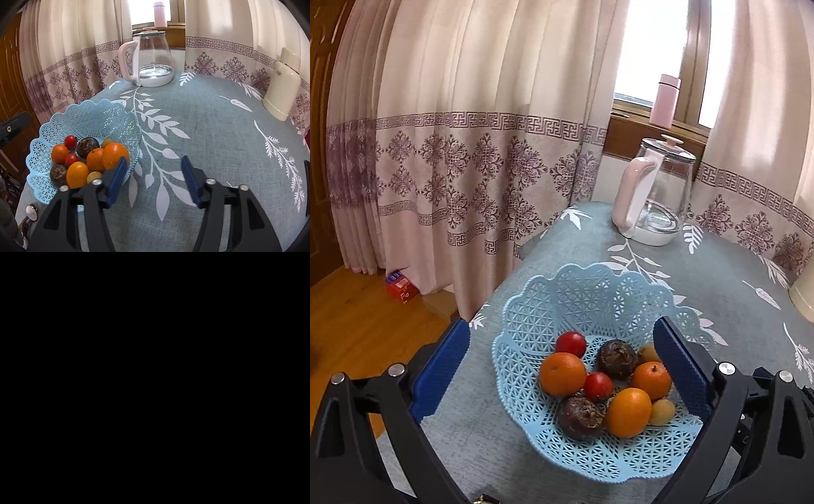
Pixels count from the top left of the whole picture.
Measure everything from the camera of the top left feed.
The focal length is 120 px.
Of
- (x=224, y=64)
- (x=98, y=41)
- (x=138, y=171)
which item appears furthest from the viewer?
(x=98, y=41)

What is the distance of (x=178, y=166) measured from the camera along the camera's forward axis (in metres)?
0.173

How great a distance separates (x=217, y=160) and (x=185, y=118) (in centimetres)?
11.4

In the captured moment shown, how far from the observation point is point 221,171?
156 mm

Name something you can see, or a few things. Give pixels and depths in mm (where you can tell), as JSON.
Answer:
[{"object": "fruits", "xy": [91, 159], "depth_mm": 150}, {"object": "canister", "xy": [283, 91]}, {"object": "basket", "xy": [91, 118], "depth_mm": 226}, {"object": "kettle", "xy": [153, 62], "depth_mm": 364}]

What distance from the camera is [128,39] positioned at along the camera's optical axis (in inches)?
18.52

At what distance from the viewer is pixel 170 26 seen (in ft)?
1.456

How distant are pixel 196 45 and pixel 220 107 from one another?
30.8cm

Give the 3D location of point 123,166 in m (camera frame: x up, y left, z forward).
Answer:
(-0.036, 0.028, 0.105)

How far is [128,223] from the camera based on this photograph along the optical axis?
0.111 metres

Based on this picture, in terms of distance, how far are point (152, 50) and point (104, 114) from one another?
262mm

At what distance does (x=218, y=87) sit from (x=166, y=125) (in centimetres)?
26.2

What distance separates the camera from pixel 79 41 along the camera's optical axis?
0.441 metres

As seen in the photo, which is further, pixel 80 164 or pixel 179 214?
pixel 80 164

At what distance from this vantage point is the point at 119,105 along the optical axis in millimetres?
210

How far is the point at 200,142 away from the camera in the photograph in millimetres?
202

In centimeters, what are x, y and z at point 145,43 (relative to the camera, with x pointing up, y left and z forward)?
(26.0, 2.8, 30.1)
